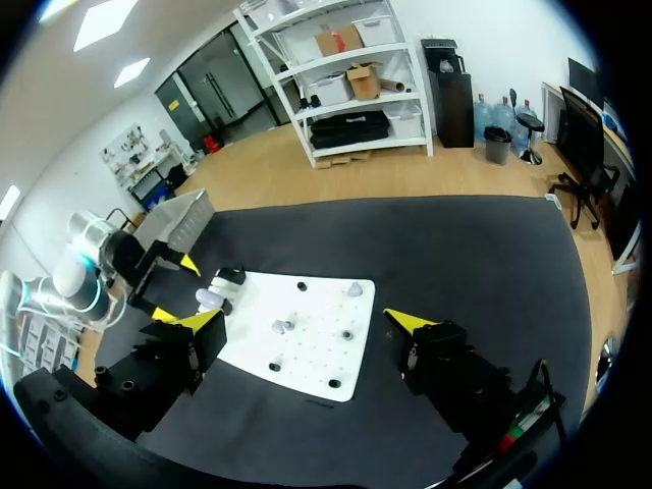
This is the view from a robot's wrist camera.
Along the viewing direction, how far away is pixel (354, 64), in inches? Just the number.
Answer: 46.5
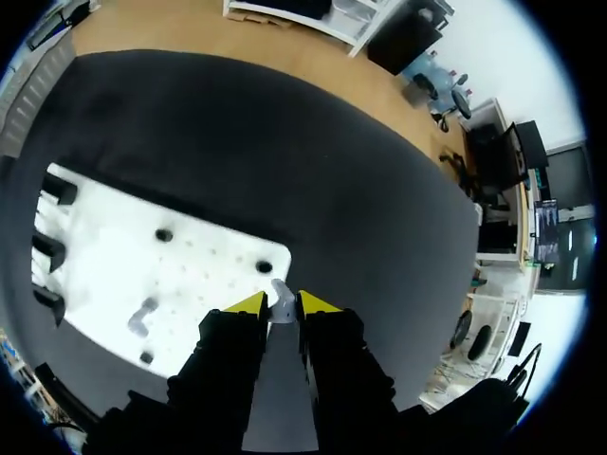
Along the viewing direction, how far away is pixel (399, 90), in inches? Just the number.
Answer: 50.5
